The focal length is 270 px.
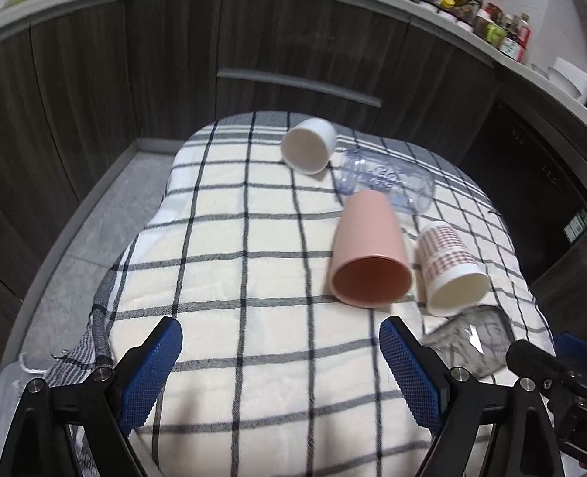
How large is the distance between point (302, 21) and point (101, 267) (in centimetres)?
103.1

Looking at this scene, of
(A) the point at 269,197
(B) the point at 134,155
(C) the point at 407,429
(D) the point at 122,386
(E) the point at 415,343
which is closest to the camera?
(D) the point at 122,386

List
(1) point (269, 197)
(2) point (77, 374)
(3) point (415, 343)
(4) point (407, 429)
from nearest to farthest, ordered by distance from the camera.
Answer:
1. (3) point (415, 343)
2. (2) point (77, 374)
3. (4) point (407, 429)
4. (1) point (269, 197)

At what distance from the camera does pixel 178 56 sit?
0.74 meters

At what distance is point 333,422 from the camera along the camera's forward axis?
0.573 feet

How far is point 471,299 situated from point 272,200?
10.19 inches

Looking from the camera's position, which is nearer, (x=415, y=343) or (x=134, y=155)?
(x=415, y=343)

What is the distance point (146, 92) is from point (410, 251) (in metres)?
1.09

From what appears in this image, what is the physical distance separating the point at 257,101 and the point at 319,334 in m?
0.90

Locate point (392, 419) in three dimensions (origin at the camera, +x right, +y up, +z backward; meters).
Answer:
(0.087, -0.154, -0.181)

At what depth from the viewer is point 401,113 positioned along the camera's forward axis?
33.91 inches

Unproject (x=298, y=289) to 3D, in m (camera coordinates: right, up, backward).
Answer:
(0.005, -0.048, -0.250)

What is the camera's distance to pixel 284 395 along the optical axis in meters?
0.18

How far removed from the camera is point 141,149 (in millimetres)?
1074

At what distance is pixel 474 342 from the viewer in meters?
0.14

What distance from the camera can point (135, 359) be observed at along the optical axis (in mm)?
72

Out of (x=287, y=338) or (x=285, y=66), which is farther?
(x=285, y=66)

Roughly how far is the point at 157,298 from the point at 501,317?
289 mm

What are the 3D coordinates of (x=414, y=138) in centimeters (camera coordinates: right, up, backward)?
(48.0, 39.4, -92.9)

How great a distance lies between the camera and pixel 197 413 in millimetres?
161

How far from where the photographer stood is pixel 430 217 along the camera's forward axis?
1.208 ft

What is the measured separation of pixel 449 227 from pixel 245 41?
84.9 centimetres

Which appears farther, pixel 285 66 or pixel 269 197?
pixel 285 66
